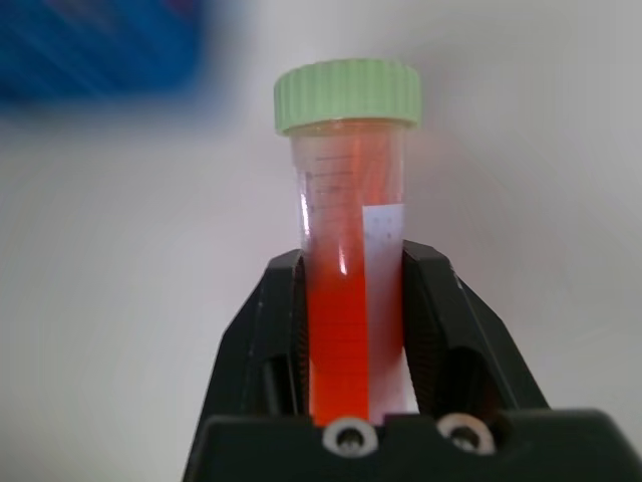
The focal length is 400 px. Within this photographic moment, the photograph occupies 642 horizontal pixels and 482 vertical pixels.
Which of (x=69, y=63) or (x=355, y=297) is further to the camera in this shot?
(x=69, y=63)

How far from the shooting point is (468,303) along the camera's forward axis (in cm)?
6.9

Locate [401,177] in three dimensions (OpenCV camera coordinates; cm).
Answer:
(1.9, -1.4, 8.8)

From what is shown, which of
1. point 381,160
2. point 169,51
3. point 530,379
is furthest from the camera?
point 169,51

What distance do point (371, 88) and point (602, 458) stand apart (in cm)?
6.7

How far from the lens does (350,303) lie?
0.272 ft

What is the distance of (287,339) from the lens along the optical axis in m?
0.065

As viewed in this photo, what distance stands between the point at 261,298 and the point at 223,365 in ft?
0.048

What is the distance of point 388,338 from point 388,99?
5.0 centimetres

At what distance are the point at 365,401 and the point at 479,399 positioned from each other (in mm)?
29

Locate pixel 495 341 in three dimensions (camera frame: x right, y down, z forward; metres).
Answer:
(0.029, 0.017, 0.065)

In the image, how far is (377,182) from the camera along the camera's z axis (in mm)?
82

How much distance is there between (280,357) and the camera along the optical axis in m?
0.063

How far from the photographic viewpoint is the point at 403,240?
0.095 meters

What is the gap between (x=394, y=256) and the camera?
0.085 m

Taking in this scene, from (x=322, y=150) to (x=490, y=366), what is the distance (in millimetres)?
51

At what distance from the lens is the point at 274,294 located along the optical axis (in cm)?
7.5

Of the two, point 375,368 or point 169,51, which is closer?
point 375,368

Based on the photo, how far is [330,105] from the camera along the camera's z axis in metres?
0.077

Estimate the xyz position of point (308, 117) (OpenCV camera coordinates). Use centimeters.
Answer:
(-0.1, -2.4, 7.9)

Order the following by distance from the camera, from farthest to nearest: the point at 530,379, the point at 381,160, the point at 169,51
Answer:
the point at 169,51 > the point at 381,160 > the point at 530,379

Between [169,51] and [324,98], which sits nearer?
[324,98]
